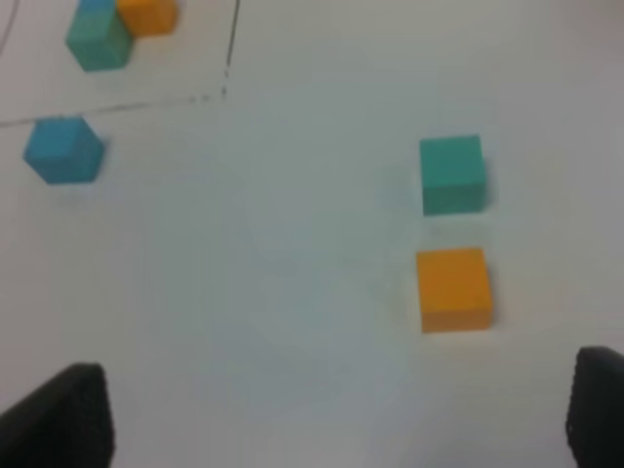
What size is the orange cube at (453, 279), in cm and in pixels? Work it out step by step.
Actual size ≈ 4.7 cm
Opposite edges: (451, 250), (458, 329)
Size in pixels = √((458 − 451)² + (329 − 250)²) = 79 px
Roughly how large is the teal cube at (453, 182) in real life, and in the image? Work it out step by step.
Actual size ≈ 4.9 cm
Opposite edges: (451, 138), (456, 213)
Size in pixels = √((456 − 451)² + (213 − 138)²) = 75 px
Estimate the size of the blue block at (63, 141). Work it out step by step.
Actual size ≈ 4.9 cm
Opposite edges: (62, 118), (65, 182)
Size in pixels = √((65 − 62)² + (182 − 118)²) = 64 px
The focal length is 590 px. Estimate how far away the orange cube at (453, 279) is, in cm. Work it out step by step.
Distance from the camera = focal length × actual size / size in pixels = 590 × 4.7 / 79 = 35.1 cm
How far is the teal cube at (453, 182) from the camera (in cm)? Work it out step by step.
Distance from the camera = focal length × actual size / size in pixels = 590 × 4.9 / 75 = 38.5 cm
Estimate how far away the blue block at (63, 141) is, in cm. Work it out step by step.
Distance from the camera = focal length × actual size / size in pixels = 590 × 4.9 / 64 = 45.2 cm
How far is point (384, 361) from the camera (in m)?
0.357
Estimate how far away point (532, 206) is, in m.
0.396
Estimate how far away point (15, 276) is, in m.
0.430
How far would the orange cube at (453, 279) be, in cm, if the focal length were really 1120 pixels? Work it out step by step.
Distance from the camera = focal length × actual size / size in pixels = 1120 × 4.7 / 79 = 66.6 cm
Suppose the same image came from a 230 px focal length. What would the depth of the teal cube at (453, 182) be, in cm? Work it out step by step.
Distance from the camera = focal length × actual size / size in pixels = 230 × 4.9 / 75 = 15.0 cm
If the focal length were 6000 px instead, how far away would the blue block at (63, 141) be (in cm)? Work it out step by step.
Distance from the camera = focal length × actual size / size in pixels = 6000 × 4.9 / 64 = 459.4 cm
